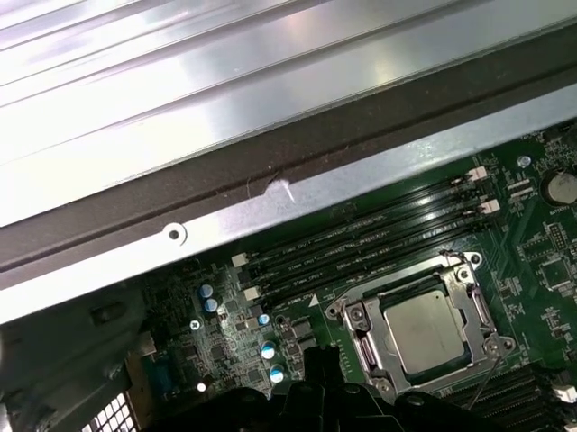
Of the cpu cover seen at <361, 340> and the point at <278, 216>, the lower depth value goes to the point at <278, 216>.
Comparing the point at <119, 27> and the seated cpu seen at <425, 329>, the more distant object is the point at <119, 27>.
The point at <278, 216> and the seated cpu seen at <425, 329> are 7 in apart.
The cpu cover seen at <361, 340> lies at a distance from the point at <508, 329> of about 4 in.
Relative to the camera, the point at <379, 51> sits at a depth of 10 in.
